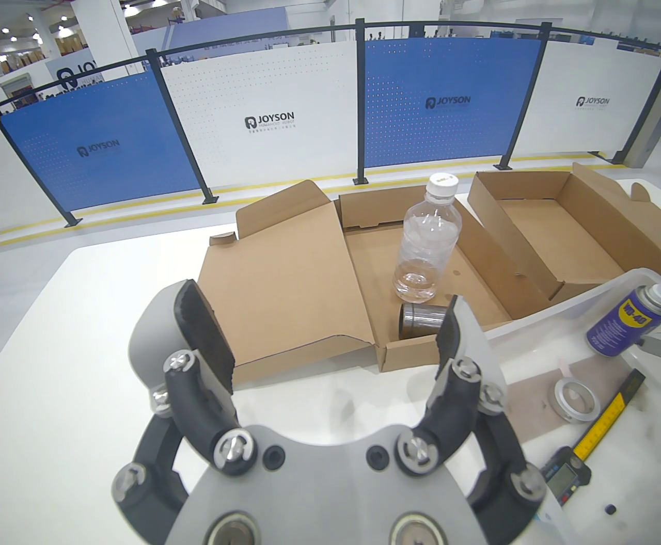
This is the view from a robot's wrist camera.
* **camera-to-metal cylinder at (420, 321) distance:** 296 millimetres.
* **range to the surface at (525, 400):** 268 millimetres.
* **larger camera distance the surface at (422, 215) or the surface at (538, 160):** The surface at (538, 160).
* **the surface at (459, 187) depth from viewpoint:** 2088 millimetres.
